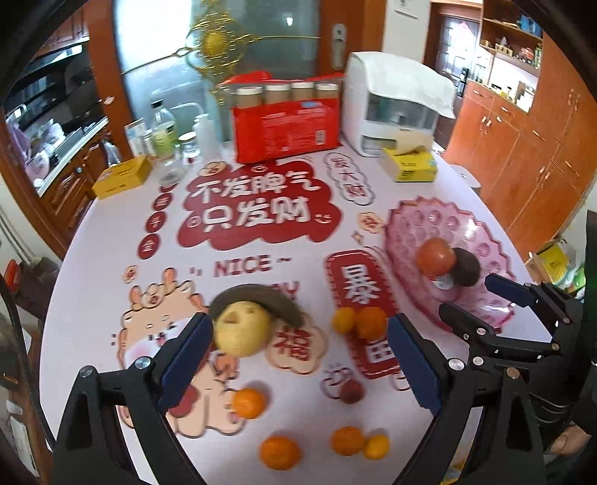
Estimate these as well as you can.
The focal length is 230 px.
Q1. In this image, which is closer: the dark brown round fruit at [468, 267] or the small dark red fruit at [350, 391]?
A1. small dark red fruit

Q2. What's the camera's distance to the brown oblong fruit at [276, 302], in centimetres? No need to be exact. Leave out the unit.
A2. 30

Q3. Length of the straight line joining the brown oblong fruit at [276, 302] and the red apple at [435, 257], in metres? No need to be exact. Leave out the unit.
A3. 0.26

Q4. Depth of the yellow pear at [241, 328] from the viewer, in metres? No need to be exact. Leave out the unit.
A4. 0.24

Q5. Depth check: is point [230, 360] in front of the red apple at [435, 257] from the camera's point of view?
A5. yes

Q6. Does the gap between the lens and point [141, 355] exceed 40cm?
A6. no

